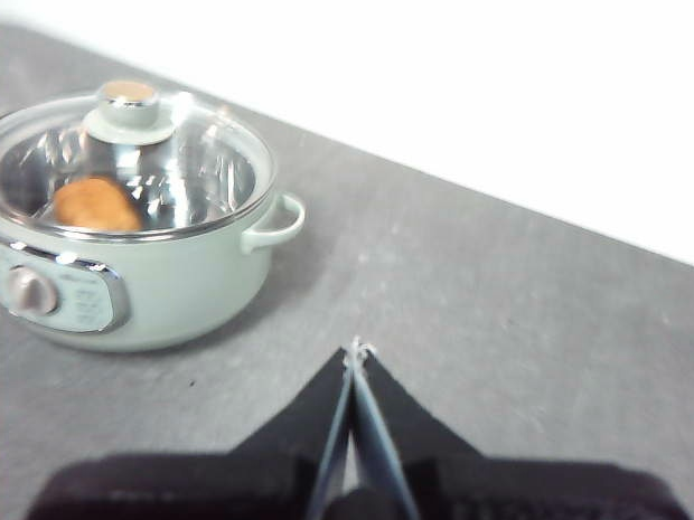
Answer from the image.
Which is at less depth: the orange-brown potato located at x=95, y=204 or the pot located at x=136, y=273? The pot.
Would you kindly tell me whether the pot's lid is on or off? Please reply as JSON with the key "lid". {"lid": "on"}
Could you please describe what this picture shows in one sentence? A pale green electric pot with a glass lid and an orange-brown item inside sits on a grey surface, with dark gripper fingers at the bottom of the view.
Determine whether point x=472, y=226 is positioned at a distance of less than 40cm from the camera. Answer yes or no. No.
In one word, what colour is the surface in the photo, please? Grey
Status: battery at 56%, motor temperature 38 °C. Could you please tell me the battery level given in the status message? It is at 56%.
